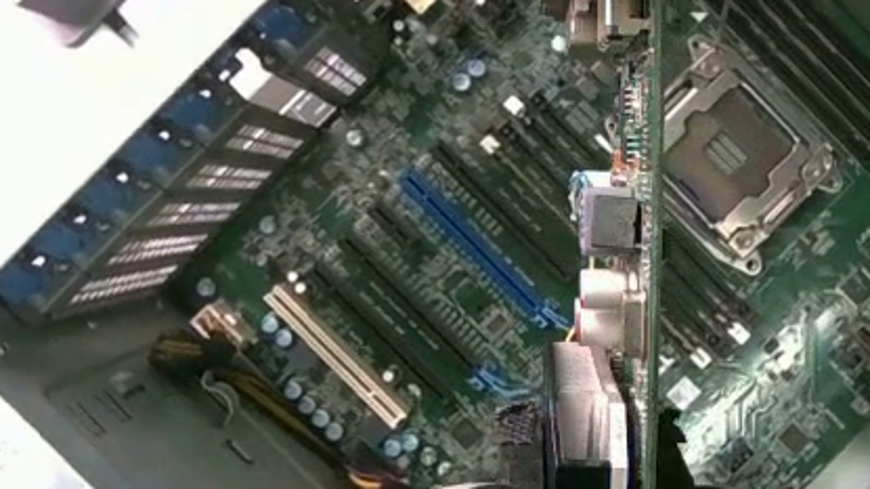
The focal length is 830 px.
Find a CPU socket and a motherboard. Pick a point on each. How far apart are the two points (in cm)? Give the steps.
CPU socket: at (741, 168), depth ≈ 39.4 cm
Motherboard: at (401, 275), depth ≈ 39.3 cm
Difference across the image ≈ 17.0 cm
Depth difference = 39.4 − 39.3 = 0.1 cm
Total distance = √(difference across the image² + depth difference²) = √(17.0² + 0.1²) = 17.0 cm
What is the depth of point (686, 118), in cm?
39.2
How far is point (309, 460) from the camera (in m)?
0.378
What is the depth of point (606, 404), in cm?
12.9
